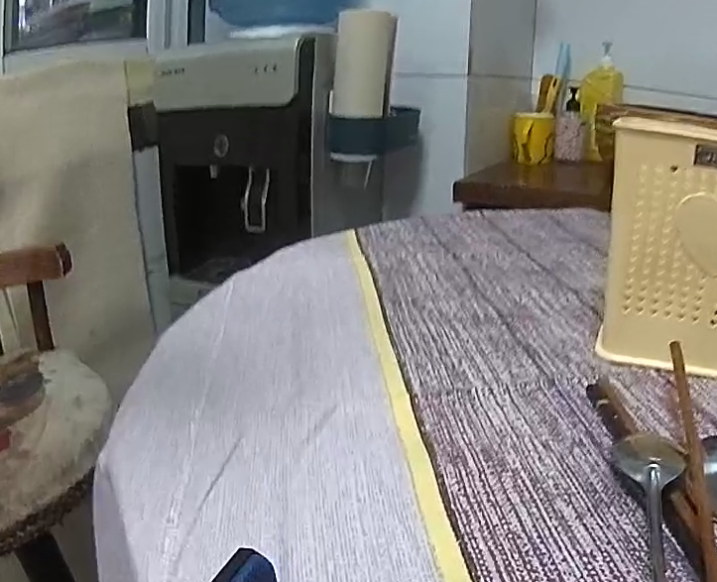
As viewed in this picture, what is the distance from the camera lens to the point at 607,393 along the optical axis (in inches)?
12.37

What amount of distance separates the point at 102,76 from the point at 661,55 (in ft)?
3.643

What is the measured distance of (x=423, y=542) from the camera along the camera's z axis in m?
0.227

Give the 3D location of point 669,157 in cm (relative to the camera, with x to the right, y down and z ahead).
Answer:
(17.0, -8.1, 30.5)

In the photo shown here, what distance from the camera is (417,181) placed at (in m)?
1.113

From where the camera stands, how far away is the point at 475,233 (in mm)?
660

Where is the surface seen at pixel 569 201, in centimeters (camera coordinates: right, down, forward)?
(33.1, -14.9, 92.8)

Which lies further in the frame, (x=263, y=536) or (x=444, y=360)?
(x=444, y=360)

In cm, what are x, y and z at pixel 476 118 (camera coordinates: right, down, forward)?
(20.2, -31.8, 107.0)

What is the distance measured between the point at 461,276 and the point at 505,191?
0.499 m

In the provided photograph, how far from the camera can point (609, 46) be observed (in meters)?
1.180

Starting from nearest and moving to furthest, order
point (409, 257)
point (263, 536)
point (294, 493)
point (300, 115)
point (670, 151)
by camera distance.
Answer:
point (263, 536) → point (294, 493) → point (670, 151) → point (409, 257) → point (300, 115)

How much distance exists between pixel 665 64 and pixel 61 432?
1287 mm

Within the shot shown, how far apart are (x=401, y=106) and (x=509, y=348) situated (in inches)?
30.97

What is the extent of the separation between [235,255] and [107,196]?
253 millimetres

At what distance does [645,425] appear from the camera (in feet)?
0.953

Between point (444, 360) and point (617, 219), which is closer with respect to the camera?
point (617, 219)

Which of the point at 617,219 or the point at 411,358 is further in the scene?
the point at 411,358

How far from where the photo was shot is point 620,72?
1.176 meters

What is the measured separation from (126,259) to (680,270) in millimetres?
929

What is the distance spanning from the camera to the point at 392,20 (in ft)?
2.794

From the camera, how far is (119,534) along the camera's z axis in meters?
0.251

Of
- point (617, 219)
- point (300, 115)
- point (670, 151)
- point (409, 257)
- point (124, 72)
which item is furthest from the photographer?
point (124, 72)
